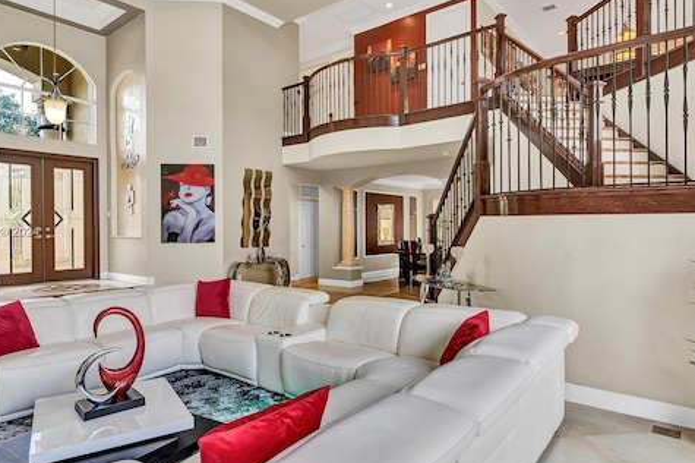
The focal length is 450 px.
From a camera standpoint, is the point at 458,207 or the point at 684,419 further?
the point at 458,207

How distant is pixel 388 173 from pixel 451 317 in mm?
5645

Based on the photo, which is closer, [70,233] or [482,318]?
[482,318]

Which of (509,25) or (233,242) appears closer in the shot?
(233,242)

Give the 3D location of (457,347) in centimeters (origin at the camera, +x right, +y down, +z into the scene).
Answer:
(61, 65, 259)

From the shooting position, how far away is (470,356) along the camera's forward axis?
210cm

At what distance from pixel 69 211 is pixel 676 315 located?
808 centimetres

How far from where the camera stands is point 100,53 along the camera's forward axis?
25.5ft

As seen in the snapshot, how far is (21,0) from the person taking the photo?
6670 millimetres

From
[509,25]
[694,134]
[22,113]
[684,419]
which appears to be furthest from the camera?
[509,25]

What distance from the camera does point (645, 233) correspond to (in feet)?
10.6

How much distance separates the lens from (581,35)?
295 inches

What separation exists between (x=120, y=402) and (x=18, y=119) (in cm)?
657

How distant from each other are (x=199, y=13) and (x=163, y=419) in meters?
6.57

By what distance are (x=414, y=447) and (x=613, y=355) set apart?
9.21 feet

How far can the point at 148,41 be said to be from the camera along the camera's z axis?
22.5 feet

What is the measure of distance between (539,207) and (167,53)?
19.4 feet

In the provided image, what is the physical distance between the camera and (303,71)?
11801mm

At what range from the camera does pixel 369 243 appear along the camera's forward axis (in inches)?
439

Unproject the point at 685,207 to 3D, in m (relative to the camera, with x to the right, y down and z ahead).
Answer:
(2.19, -0.16, 3.11)

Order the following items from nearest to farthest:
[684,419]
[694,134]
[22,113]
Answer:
[684,419] < [694,134] < [22,113]

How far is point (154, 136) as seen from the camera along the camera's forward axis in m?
6.82

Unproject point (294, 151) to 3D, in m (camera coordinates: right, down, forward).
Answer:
(-0.96, -1.42, 8.06)
